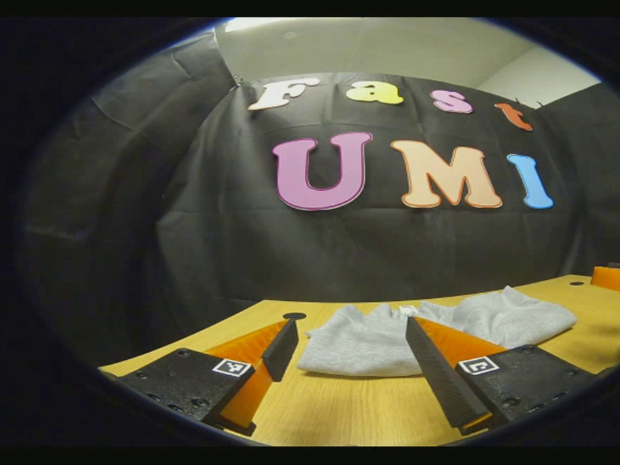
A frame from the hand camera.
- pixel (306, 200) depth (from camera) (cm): 70.3
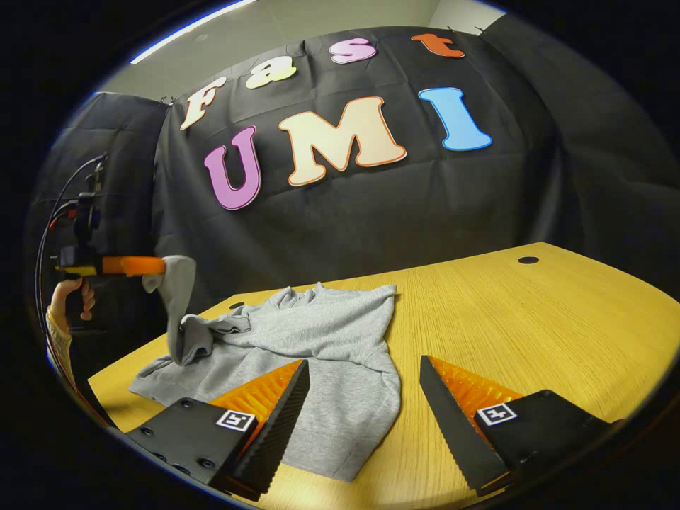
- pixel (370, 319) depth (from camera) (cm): 38.2
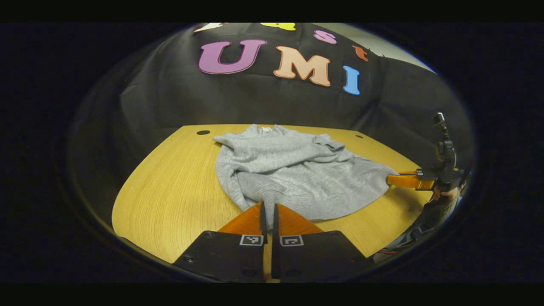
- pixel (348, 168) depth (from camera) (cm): 32.3
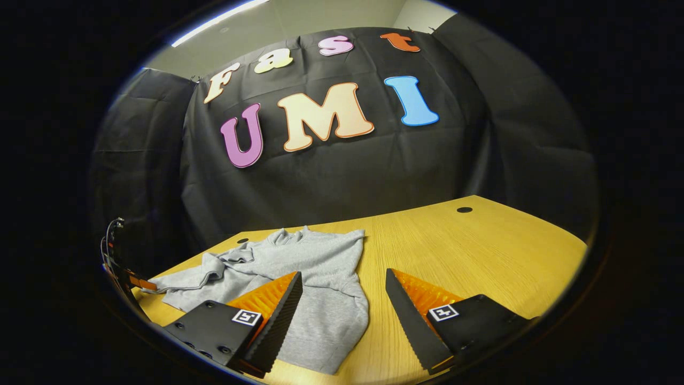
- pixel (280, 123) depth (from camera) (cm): 67.3
